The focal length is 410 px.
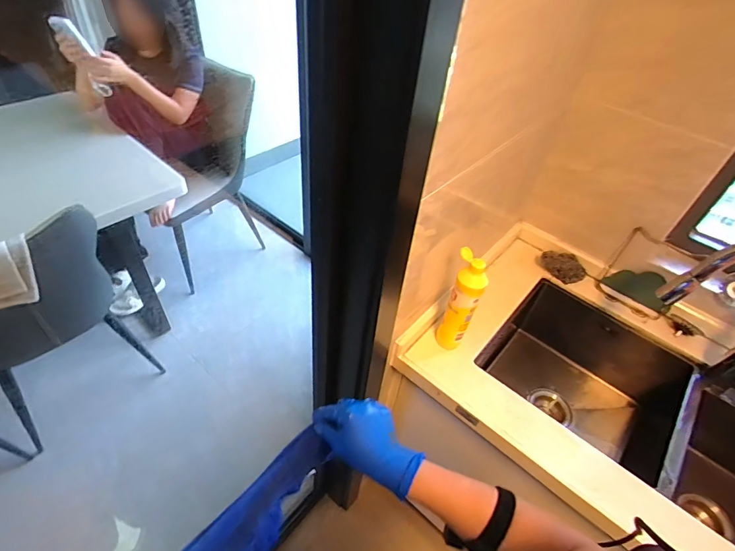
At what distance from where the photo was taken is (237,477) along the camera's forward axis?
1443 millimetres

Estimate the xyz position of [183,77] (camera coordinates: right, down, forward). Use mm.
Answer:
(-736, -792, 1619)

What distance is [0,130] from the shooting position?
160.9 centimetres

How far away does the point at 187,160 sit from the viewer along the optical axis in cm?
165.2

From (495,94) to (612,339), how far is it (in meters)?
0.69

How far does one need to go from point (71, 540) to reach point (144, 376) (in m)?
0.53

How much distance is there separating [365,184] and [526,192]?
74.2cm

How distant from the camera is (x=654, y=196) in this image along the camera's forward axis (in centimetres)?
92.9

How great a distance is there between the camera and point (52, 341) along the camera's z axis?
1.19 m

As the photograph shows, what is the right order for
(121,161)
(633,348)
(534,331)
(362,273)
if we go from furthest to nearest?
(121,161)
(534,331)
(633,348)
(362,273)

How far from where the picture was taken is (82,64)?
1322 mm

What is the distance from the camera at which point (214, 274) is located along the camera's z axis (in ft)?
6.70

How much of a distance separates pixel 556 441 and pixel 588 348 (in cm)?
46.6

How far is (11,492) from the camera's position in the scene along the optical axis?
129.4 cm

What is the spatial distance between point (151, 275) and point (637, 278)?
1931mm

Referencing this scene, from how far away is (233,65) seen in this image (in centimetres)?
199.0

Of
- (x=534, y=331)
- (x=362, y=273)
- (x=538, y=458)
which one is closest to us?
(x=362, y=273)

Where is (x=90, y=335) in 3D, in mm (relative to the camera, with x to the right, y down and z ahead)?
(-960, 209, 1403)

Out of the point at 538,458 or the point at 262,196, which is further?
the point at 262,196

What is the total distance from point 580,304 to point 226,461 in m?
1.29

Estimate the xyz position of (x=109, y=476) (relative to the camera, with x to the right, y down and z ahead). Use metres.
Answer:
(-0.879, 0.684, 1.380)

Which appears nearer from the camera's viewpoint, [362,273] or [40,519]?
[362,273]

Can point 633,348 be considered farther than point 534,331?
No
